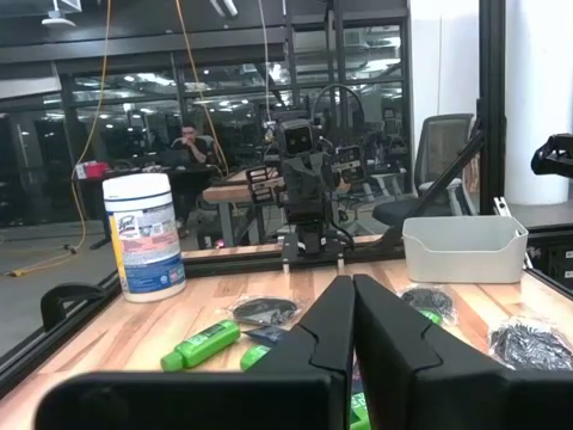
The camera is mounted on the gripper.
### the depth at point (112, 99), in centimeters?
About 479.0 cm

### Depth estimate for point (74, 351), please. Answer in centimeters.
About 54.5 cm

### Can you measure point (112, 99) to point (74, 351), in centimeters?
About 485.5 cm

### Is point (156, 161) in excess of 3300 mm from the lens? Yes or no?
Yes

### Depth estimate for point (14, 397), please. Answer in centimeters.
About 45.9 cm

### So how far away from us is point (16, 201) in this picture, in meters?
About 5.014 m

